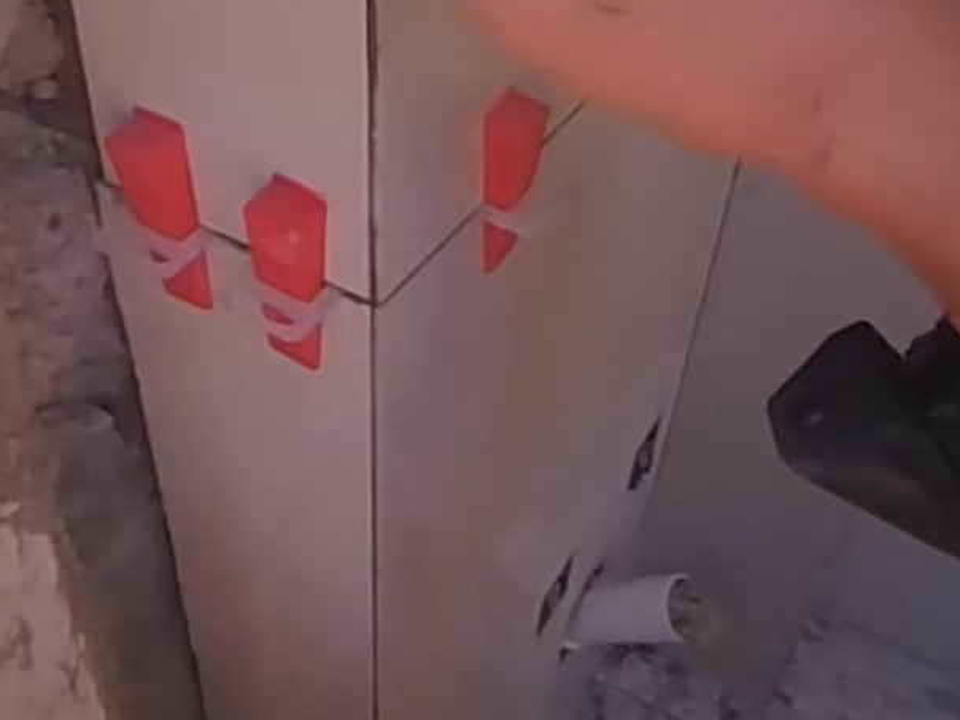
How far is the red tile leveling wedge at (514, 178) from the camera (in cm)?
40.5
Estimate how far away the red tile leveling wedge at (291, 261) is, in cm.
36.0
